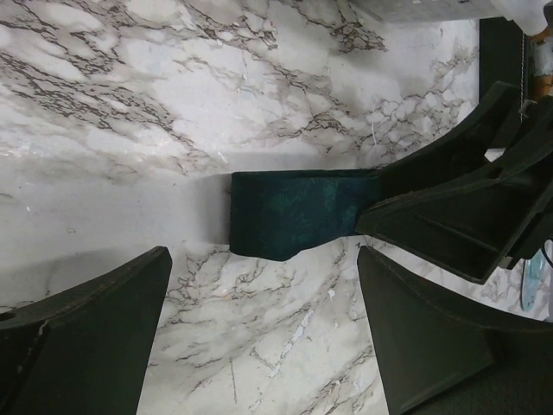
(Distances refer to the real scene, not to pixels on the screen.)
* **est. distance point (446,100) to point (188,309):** 0.334 meters.
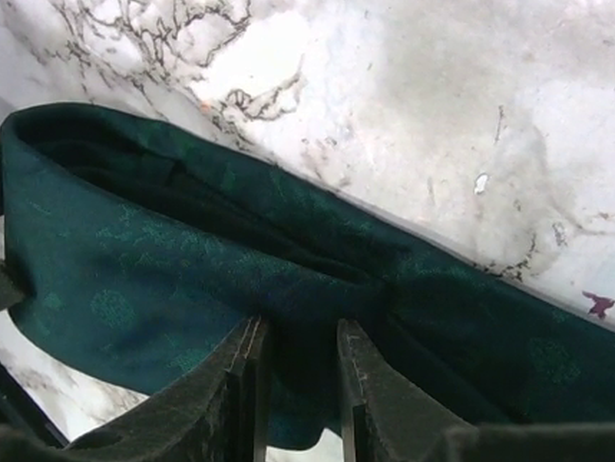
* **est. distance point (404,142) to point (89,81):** 0.129 meters.
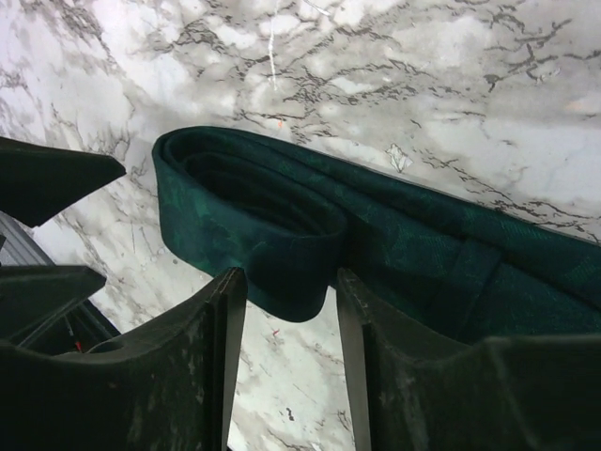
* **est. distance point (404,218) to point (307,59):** 0.084 meters.
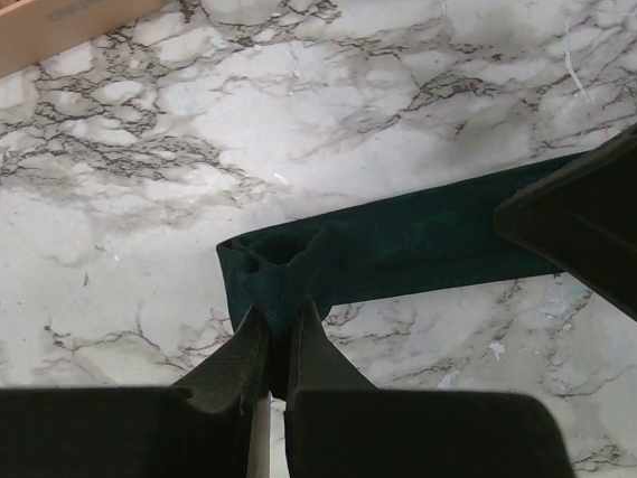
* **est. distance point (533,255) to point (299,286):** 0.126 meters.
